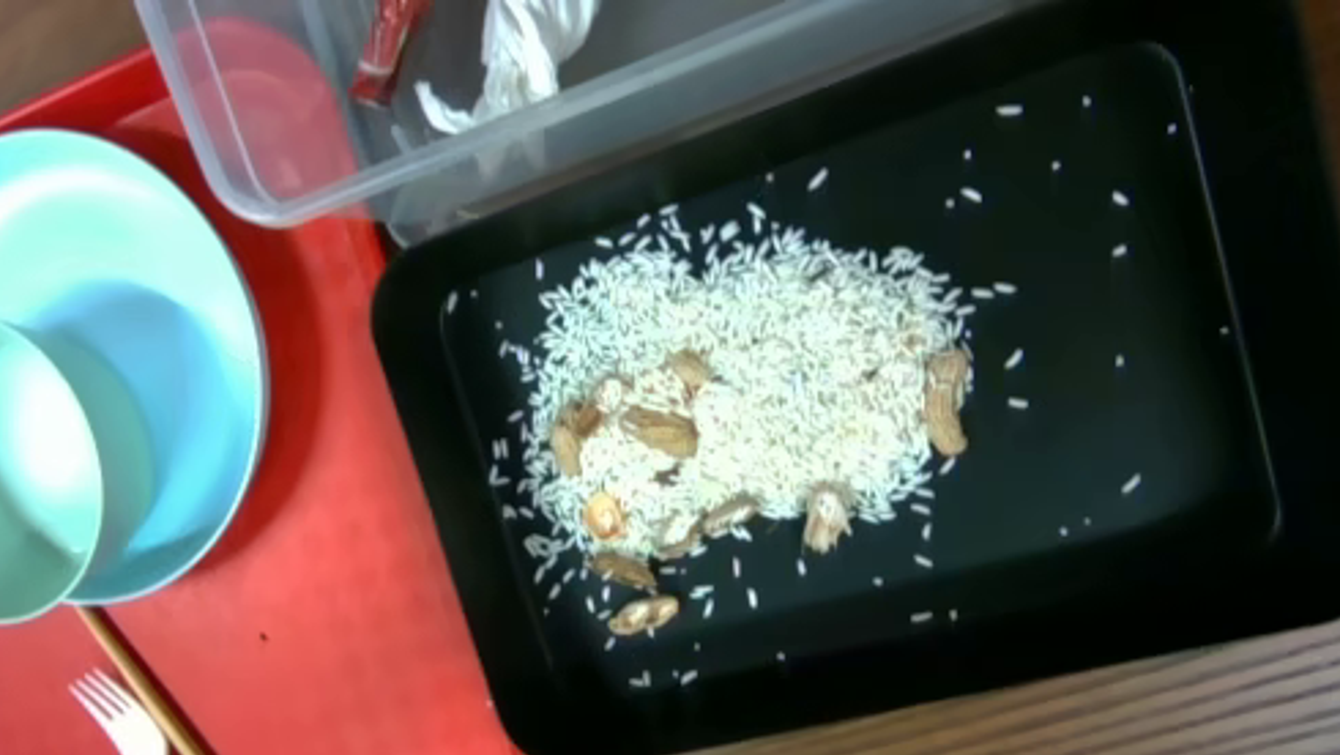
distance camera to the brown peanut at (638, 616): 0.328 metres
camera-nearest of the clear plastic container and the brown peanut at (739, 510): the clear plastic container
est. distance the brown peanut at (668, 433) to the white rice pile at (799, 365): 0.050 metres
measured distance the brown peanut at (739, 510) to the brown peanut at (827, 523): 0.030 metres
